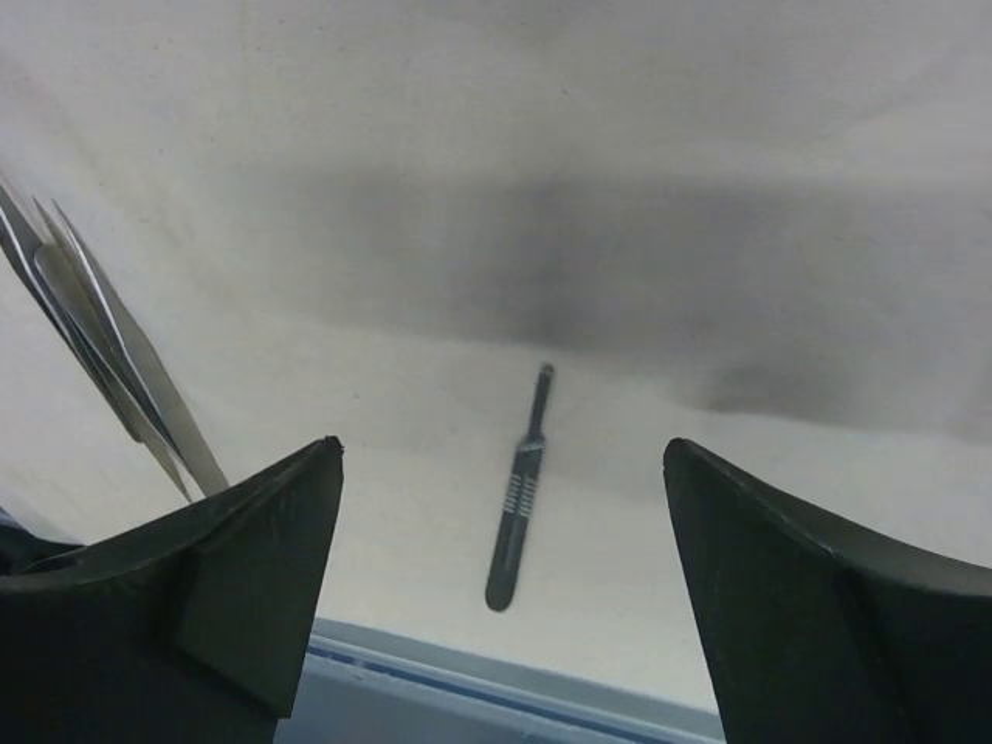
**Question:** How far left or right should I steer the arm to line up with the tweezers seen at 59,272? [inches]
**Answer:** left 6.0

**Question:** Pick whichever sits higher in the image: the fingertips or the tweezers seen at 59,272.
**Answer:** the tweezers seen at 59,272

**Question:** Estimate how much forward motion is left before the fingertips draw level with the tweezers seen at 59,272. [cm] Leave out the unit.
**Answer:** 7.9

